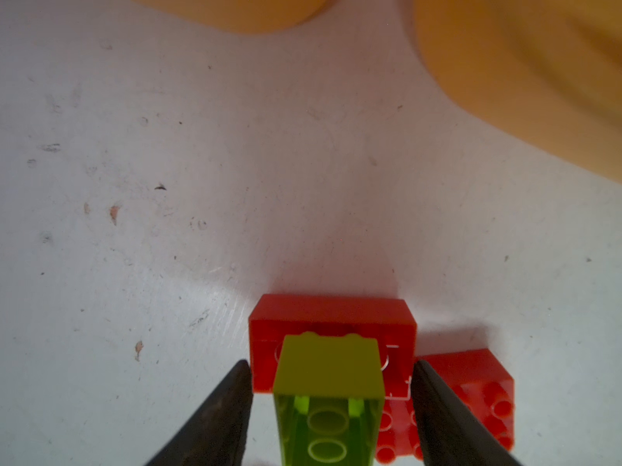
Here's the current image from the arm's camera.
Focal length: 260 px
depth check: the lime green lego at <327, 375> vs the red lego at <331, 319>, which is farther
red lego
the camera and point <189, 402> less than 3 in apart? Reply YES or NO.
NO
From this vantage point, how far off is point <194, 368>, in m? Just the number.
0.137
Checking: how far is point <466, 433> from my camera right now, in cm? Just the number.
6.0
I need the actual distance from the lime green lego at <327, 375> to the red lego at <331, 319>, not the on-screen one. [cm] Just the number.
2.4
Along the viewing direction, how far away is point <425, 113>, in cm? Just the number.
10.1
